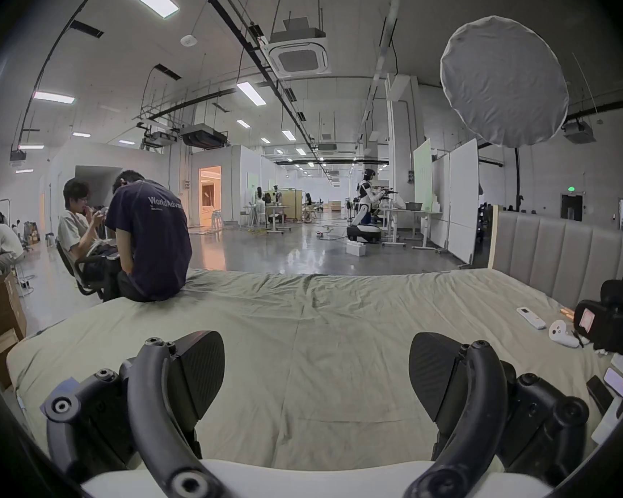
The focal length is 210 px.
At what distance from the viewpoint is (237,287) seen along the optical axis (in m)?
0.864

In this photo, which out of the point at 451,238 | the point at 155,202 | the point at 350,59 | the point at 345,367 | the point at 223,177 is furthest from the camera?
the point at 223,177

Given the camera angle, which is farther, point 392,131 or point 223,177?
point 223,177

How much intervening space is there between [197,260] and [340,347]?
11.241 ft

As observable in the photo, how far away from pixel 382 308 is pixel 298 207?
661.6cm

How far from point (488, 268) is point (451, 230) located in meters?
2.364

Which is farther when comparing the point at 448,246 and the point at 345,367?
the point at 448,246

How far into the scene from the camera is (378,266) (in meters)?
2.689

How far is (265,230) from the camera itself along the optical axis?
5.693 m

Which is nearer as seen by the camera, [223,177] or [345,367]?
[345,367]

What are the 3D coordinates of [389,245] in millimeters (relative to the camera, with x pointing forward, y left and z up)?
(3880, -1541, 55)

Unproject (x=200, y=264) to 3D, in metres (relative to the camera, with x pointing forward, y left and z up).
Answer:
(2.978, 1.763, -0.262)

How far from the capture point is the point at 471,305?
598 mm

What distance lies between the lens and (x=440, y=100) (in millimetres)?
4825

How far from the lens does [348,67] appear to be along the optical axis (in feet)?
13.781

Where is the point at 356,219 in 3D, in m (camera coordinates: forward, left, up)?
(4.158, -0.934, 0.603)

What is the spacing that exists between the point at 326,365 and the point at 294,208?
686.2 cm

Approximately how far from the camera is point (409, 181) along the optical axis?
17.164 ft

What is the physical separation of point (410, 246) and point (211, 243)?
14.202 feet

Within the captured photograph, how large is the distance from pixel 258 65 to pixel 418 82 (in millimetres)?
5243

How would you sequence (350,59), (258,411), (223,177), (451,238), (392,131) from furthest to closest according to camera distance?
(223,177) > (392,131) > (350,59) > (451,238) > (258,411)

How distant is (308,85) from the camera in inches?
207.06

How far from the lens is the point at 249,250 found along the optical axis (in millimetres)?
3850
